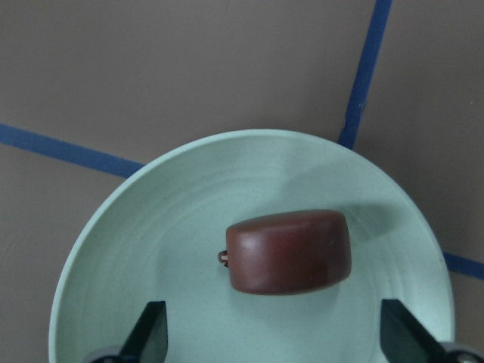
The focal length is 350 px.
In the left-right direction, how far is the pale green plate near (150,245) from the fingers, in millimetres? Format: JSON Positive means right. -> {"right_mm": -61}
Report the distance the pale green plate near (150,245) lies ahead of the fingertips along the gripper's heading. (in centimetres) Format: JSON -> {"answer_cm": 2.1}
